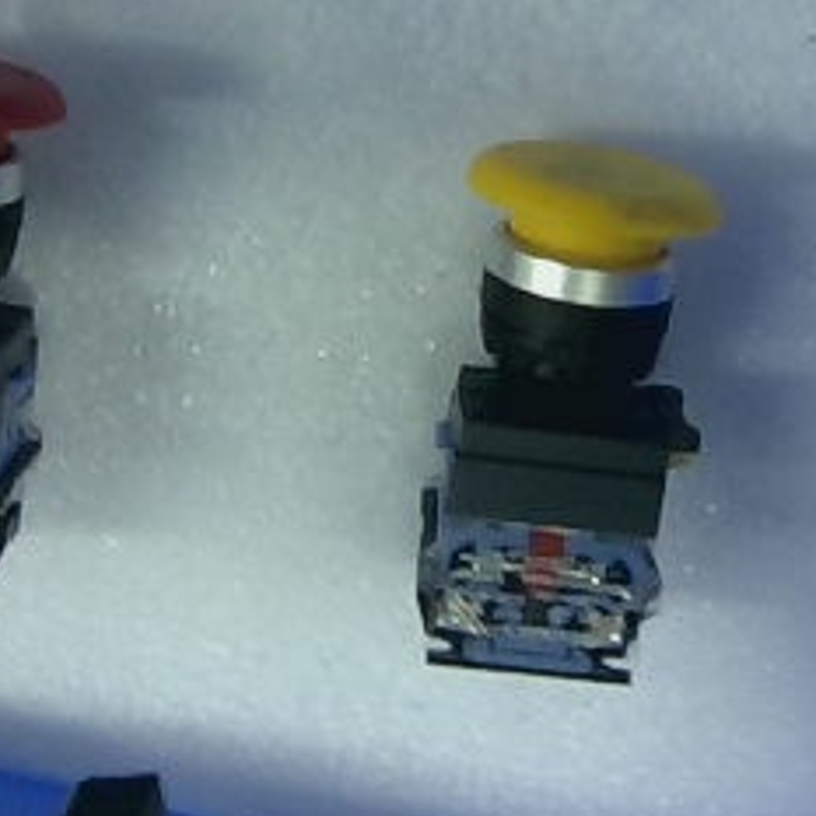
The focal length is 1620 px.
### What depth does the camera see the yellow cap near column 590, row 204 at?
about 9.4in

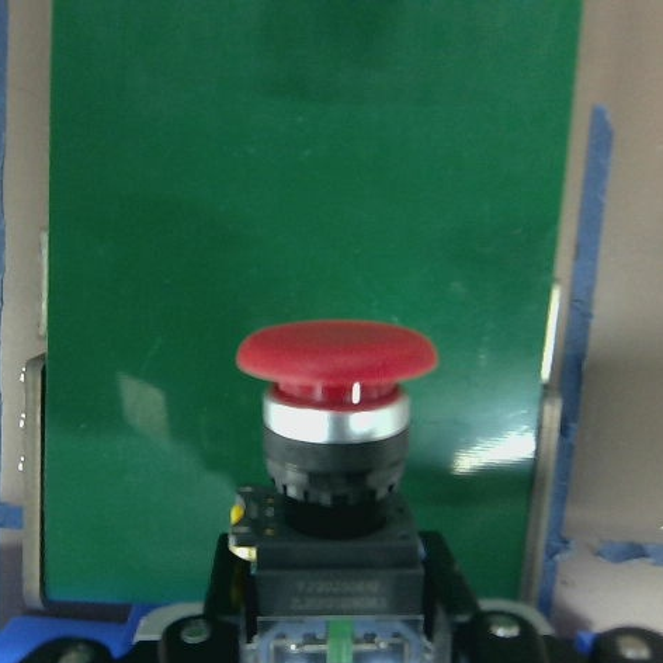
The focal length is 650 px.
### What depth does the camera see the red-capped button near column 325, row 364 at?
about 5.1in

